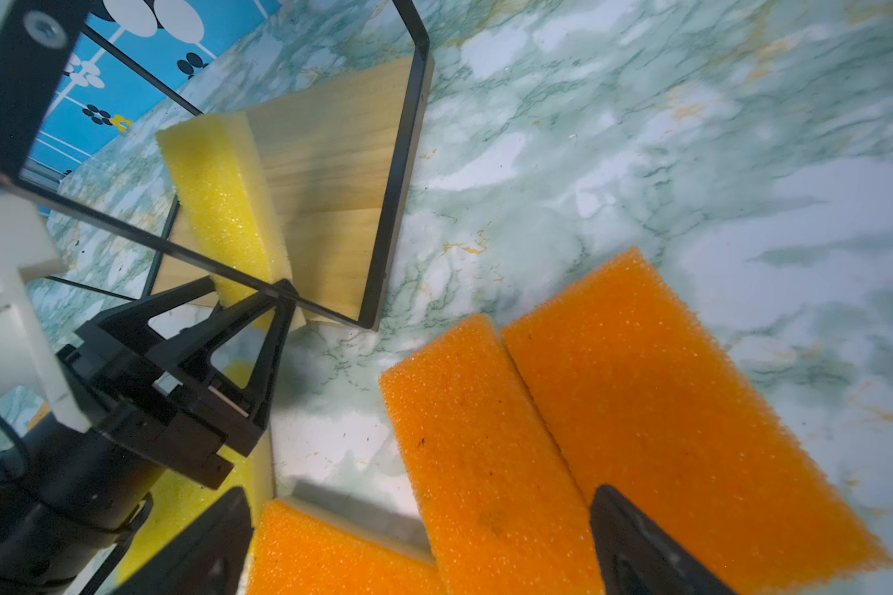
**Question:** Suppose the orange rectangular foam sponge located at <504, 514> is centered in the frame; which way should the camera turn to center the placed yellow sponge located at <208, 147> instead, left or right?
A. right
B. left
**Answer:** B

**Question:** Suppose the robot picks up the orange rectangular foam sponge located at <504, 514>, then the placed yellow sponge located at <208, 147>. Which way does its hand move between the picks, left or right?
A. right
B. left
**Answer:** B

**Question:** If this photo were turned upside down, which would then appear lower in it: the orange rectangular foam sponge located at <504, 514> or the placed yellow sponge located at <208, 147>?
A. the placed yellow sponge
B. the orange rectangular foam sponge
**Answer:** A

